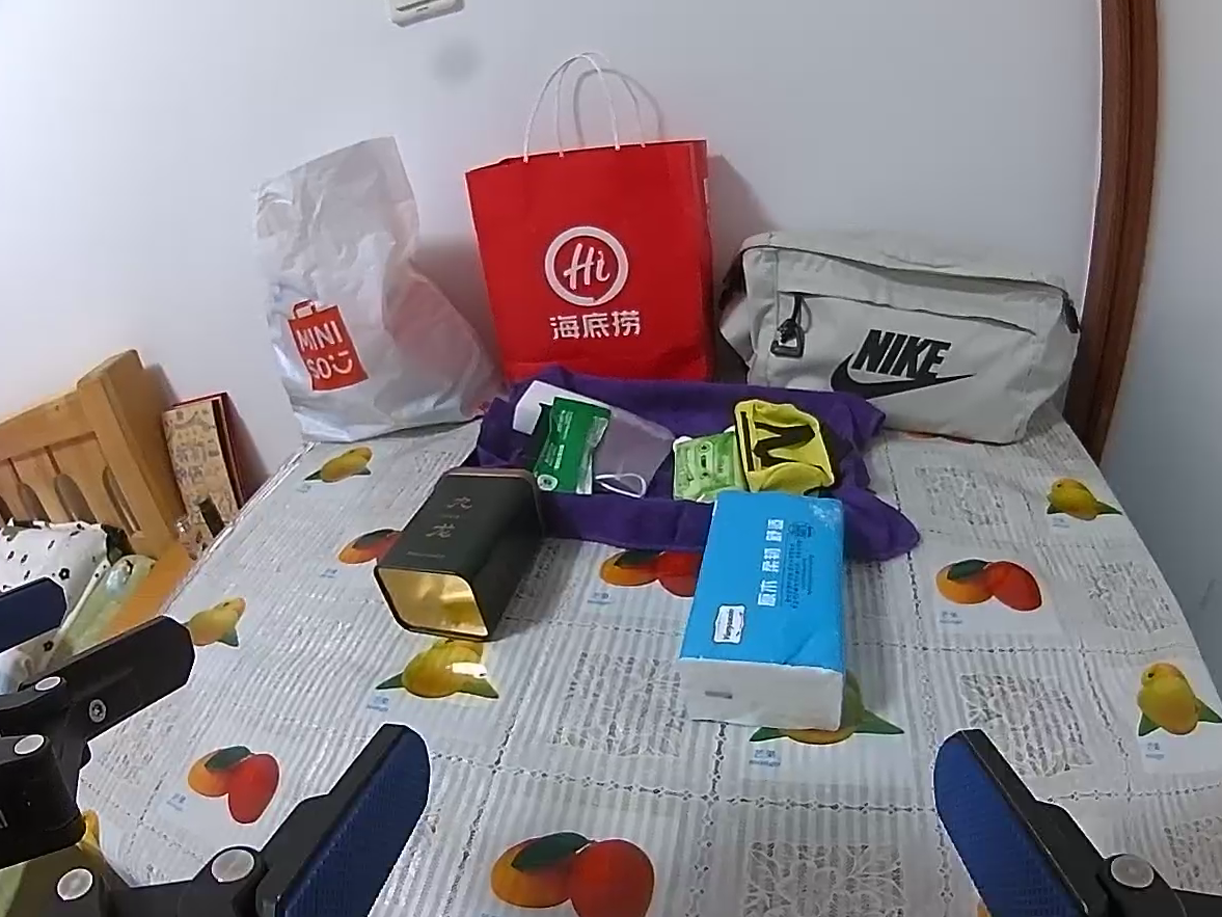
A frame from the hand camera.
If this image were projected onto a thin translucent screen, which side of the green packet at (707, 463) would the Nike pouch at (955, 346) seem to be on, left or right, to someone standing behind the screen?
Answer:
left
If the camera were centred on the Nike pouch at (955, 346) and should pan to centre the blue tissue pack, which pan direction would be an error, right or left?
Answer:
right
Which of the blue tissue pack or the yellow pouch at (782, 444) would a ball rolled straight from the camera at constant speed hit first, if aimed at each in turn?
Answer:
the blue tissue pack
